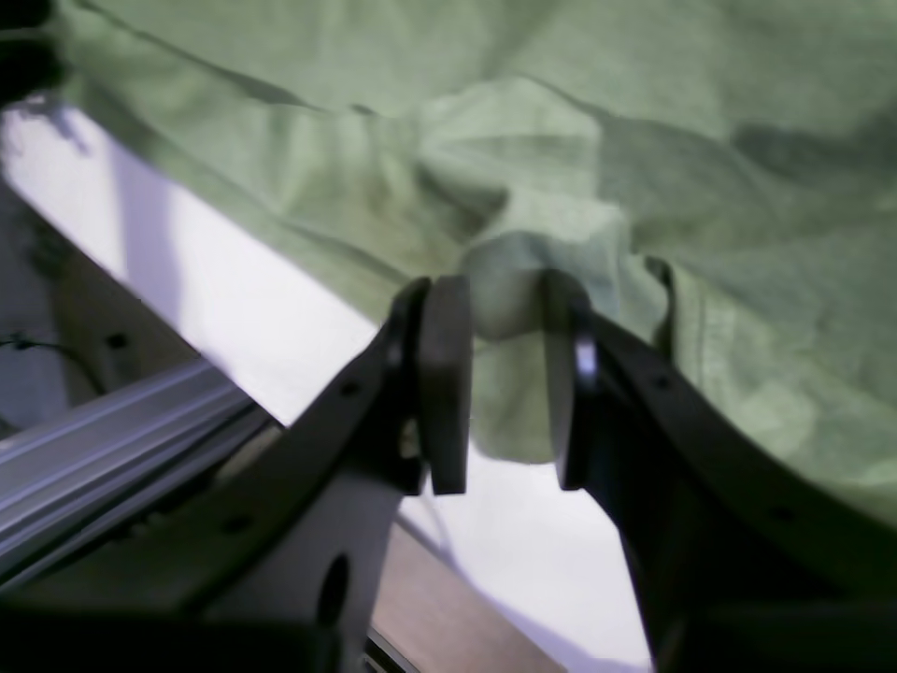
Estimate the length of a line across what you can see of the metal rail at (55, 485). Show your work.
Physical span ~ 8.0 cm
Edge pixels: (22, 431), (90, 540)
Span in the image = sqrt((90 - 22)**2 + (540 - 431)**2) = 128 px
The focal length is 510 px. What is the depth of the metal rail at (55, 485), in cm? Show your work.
Distance from the camera = focal length * physical span / span in the image = 510 * 8.0 / 128 = 31.9 cm
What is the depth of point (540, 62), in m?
0.14
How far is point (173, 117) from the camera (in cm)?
22.3
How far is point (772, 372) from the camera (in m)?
0.13
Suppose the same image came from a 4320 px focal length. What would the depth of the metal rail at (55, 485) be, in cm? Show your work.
Distance from the camera = focal length * physical span / span in the image = 4320 * 8.0 / 128 = 270.0 cm
